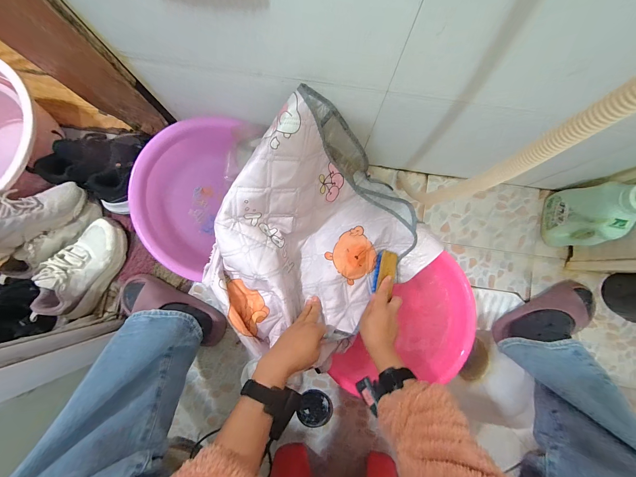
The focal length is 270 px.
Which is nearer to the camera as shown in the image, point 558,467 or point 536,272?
point 558,467

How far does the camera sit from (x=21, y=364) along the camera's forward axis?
1.354 feet

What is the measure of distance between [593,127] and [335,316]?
465 millimetres

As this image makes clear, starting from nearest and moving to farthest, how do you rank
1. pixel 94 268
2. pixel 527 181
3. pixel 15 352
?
pixel 15 352
pixel 94 268
pixel 527 181

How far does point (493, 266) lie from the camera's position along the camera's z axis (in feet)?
2.312

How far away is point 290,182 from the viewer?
481 mm

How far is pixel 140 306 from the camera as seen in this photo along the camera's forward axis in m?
0.607

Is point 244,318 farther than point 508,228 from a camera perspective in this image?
No

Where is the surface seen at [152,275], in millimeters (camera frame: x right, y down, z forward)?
(-411, 93, 665)

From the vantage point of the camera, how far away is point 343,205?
60.7 cm

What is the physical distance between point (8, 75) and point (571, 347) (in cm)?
130.3

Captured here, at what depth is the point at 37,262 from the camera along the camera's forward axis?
59.4 cm

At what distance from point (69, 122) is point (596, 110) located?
103.3 cm

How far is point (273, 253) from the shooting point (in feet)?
1.661

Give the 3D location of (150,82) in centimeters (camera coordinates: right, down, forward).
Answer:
(-31.7, -29.6, 50.6)

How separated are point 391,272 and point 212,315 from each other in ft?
1.482

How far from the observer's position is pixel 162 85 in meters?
0.517

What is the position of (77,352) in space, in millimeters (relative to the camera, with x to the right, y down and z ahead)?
(-450, 213, 500)

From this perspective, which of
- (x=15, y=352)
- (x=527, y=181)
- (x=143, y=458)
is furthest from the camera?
(x=527, y=181)

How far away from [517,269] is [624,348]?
32.6 cm

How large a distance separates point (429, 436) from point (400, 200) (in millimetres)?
425

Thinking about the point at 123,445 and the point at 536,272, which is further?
the point at 536,272

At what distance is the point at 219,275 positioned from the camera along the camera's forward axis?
1.709 feet
